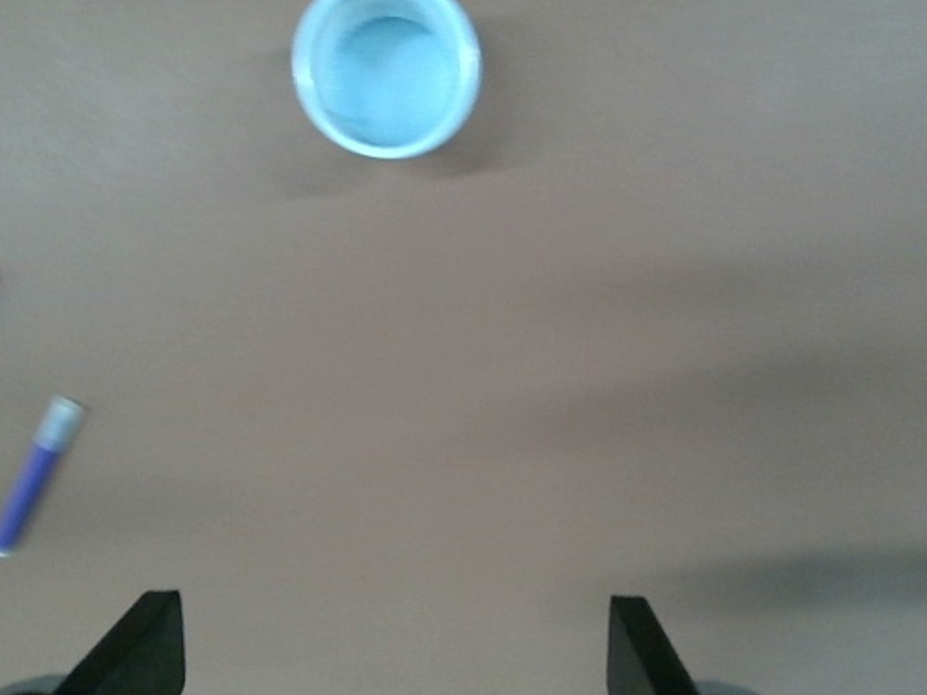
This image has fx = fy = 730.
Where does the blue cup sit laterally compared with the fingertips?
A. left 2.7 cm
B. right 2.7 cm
A. left 2.7 cm
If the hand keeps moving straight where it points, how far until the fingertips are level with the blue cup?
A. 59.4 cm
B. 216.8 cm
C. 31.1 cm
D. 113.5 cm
C. 31.1 cm
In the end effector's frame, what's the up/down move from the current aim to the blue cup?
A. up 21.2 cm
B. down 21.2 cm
A. up 21.2 cm
